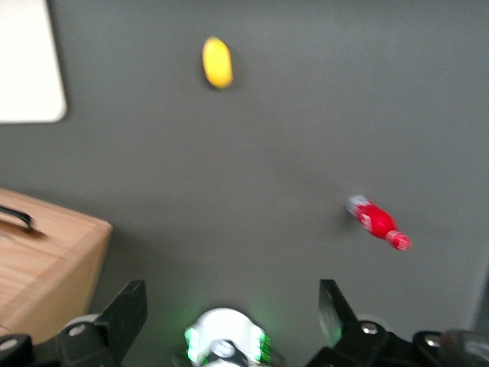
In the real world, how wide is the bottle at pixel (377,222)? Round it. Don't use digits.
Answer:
Five centimetres
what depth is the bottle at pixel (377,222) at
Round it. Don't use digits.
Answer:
Fifty-four centimetres
